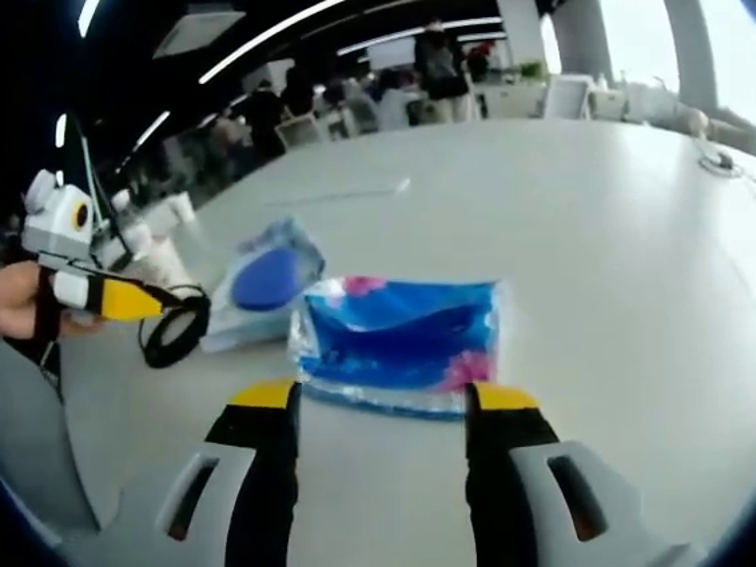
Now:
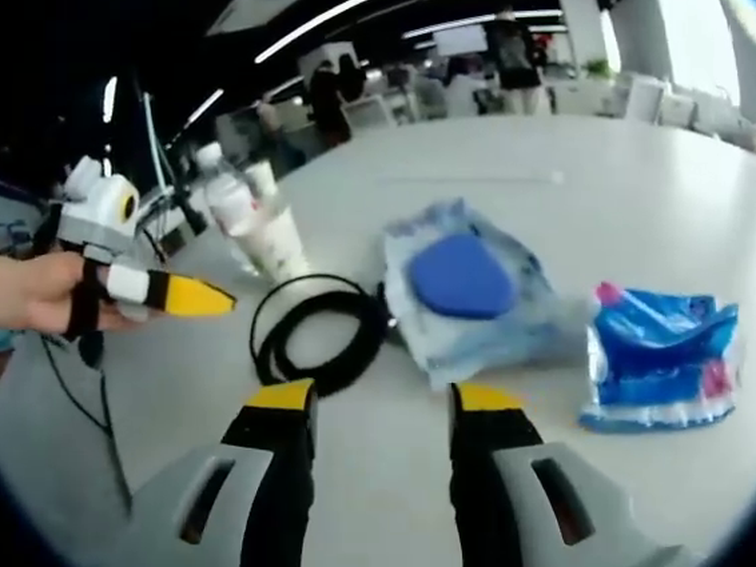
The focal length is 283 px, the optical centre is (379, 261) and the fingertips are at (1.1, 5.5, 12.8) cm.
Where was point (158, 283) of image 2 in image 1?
[95, 288]
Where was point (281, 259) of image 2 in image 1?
[165, 276]
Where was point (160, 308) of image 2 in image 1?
[99, 313]
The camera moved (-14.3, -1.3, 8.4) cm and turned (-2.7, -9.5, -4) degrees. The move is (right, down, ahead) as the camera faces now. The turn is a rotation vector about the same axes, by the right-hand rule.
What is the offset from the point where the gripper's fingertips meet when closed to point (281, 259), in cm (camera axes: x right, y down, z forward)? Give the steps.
In image 1: (165, 276)
Lens distortion: too large to triangulate
Depth: about 27.5 cm
Right of the camera: about -10.0 cm
Down from the camera: about -0.2 cm
Offset = (right, down, depth) - fingertips = (-10.0, -0.2, 27.5) - (1.1, 5.5, 12.8) = (-11.1, -5.7, 14.7) cm
If I closed now, would that point be between the fingertips? no
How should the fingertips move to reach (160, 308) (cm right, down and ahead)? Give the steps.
In image 1: (99, 313)
Lens distortion: too large to triangulate
Depth: about 14.7 cm
Right of the camera: about -14.7 cm
Down from the camera: about 3.2 cm
Offset = (right, down, depth) - fingertips = (-14.7, 3.2, 14.7) - (1.1, 5.5, 12.8) = (-15.8, -2.3, 1.9) cm
If I closed now, would that point be between the fingertips? no
